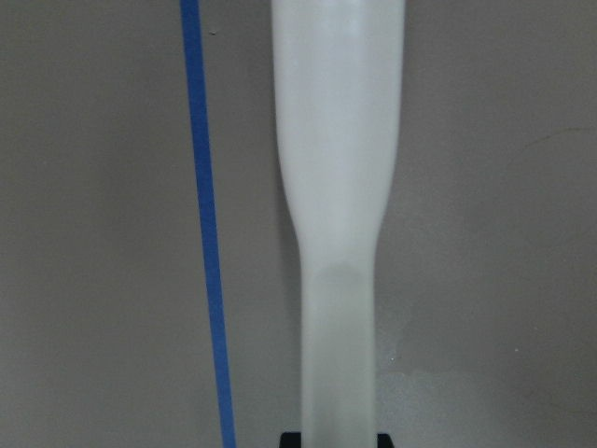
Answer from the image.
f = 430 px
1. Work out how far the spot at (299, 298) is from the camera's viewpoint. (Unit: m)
The depth of the spot at (299, 298) is 0.281 m.
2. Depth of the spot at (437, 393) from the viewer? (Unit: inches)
The spot at (437, 393) has a depth from the camera of 11.8 in.
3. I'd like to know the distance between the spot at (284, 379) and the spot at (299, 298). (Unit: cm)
The spot at (284, 379) and the spot at (299, 298) sit about 6.6 cm from each other.
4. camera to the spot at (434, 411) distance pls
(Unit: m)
The estimated depth of the spot at (434, 411) from the camera is 0.305 m.
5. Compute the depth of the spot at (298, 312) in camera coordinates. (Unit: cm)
Relative to the camera, the spot at (298, 312) sits at a depth of 28.5 cm.
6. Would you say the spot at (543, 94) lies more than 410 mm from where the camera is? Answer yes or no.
No
